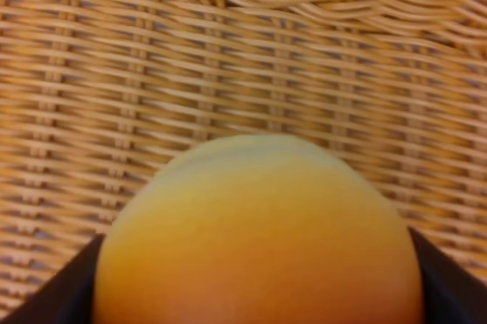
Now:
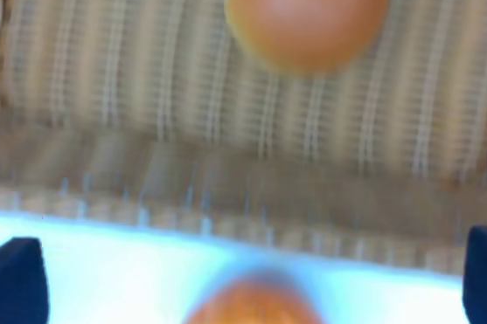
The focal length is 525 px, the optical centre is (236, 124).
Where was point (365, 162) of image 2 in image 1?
out of view
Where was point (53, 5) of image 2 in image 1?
out of view
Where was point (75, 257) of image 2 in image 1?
out of view
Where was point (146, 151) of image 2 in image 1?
out of view
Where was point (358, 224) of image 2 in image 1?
out of view
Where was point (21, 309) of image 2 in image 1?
on the gripper
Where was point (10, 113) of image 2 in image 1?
out of view
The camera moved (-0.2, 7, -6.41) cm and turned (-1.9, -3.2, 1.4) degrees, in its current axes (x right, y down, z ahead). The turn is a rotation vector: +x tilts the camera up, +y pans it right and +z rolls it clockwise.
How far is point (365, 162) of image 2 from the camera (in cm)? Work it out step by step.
Match in image 1: out of view, so can't triangulate
Depth: about 25.4 cm
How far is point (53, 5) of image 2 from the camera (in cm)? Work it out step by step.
Match in image 1: out of view, so can't triangulate
Depth: about 25.5 cm
